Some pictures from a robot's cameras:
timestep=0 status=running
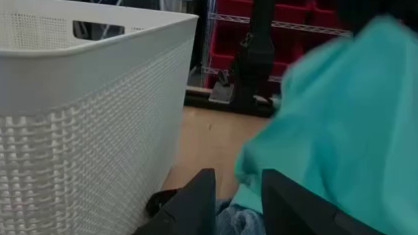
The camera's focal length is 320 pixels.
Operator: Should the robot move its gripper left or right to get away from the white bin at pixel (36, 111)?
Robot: right
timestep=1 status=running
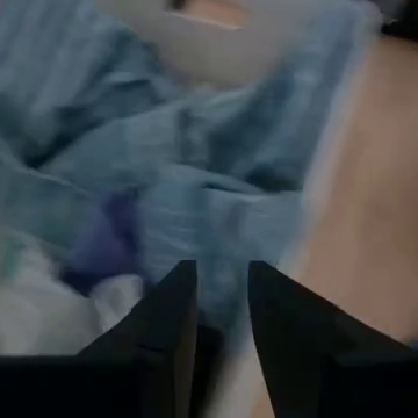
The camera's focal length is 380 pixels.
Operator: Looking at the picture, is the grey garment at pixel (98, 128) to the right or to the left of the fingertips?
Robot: left
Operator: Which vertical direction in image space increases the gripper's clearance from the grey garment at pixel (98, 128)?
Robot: down
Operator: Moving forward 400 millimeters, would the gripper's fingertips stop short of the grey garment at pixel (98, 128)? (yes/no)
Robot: no
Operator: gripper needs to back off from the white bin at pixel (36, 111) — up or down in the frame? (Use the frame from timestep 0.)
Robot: down
